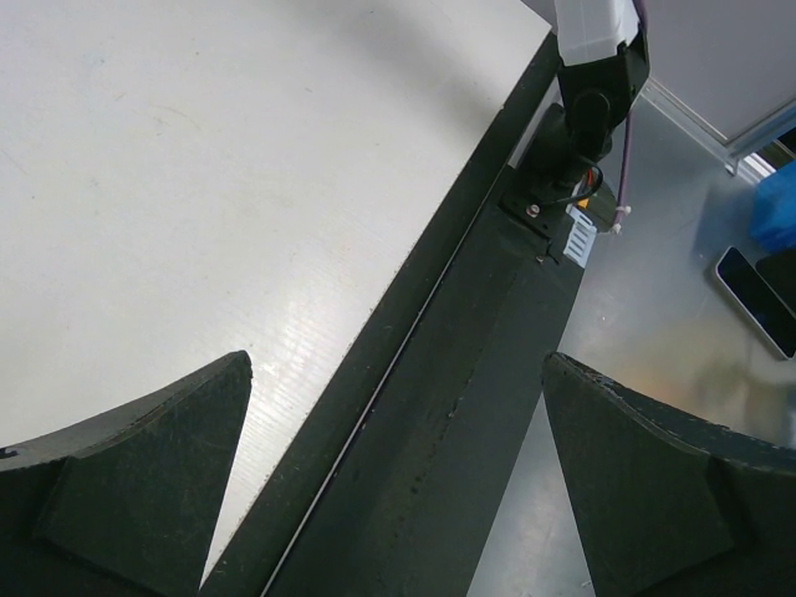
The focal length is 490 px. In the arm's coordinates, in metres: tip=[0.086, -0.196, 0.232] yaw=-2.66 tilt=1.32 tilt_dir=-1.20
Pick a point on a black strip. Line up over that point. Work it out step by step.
Black strip: at (241, 572)
Where the gripper would land: (272, 449)
Error right in the image ≈ -0.011 m
Error up in the image ≈ -0.077 m
Image right, in the arm's axes = (cos(yaw), sin(yaw)) = (cos(-2.66), sin(-2.66)) = (-0.886, -0.463)
Image up, in the arm's axes = (-sin(yaw), cos(yaw)) = (0.463, -0.886)
Move = error right × image right + error up × image up = -0.011 × (-0.886, -0.463) + (-0.077) × (0.463, -0.886) = (-0.026, 0.073) m
Target = tip + move = (0.086, -0.196) + (-0.026, 0.073) = (0.060, -0.123) m
Distance to move = √((-0.026)² + 0.073²) = 0.077 m
Lined up before moving (within 0.02 m)? 0.077 ≥ 0.02, so no
